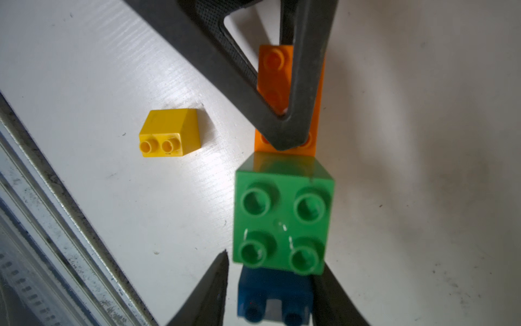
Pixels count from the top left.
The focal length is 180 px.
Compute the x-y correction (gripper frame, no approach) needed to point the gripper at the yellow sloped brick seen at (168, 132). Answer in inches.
left by 2.6 inches, then up by 1.9 inches

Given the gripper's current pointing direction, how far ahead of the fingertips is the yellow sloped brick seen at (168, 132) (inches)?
~2.3 inches

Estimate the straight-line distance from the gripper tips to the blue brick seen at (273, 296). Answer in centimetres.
~2.4 centimetres

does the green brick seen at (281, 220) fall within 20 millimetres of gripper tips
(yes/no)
no

